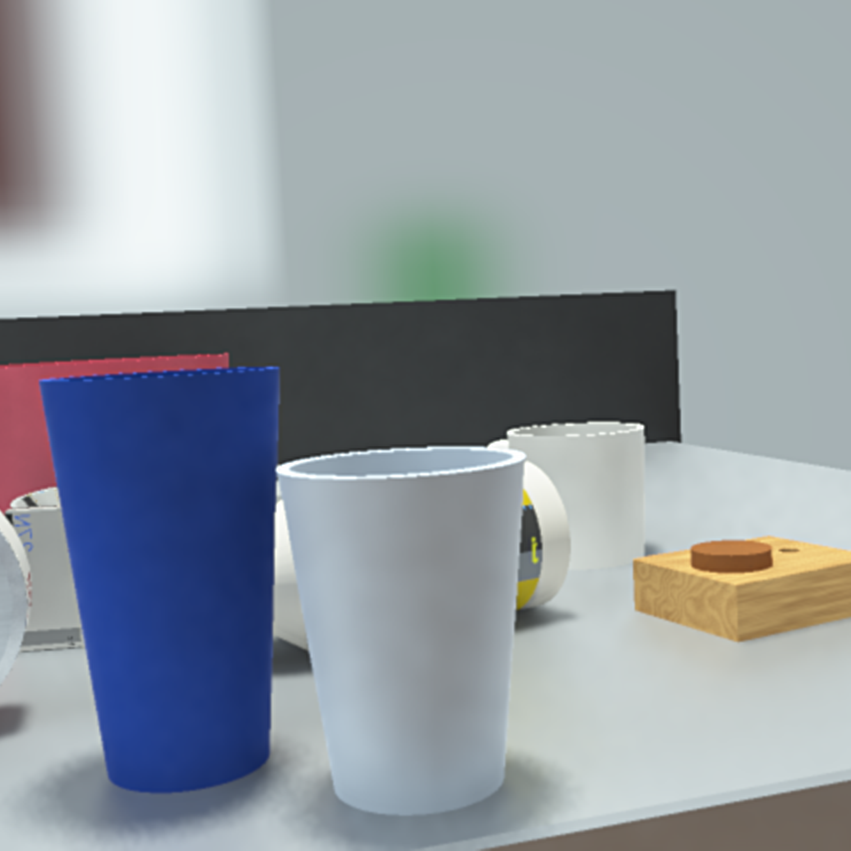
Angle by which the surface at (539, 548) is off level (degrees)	89
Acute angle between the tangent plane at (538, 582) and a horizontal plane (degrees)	61
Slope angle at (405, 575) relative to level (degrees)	84
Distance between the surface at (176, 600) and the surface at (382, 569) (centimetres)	6.3
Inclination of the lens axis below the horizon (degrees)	5
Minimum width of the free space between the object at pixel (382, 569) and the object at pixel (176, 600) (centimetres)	0.8
